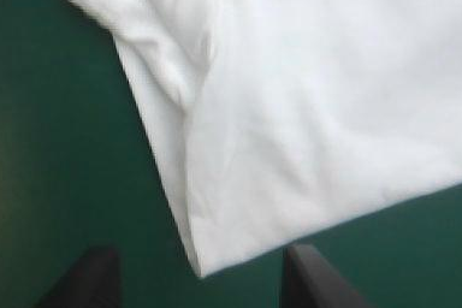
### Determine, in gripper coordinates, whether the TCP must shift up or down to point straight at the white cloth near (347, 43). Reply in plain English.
In gripper coordinates, pointing straight at the white cloth near (347, 43) requires the gripper to move up.

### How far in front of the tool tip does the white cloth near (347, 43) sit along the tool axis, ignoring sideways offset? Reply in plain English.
The axial distance from the jaws to the white cloth near (347, 43) is 10.1 centimeters.

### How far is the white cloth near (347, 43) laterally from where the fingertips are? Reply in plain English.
The left/right gap between the gripper fingers and the white cloth near (347, 43) measures 5.0 centimeters right.

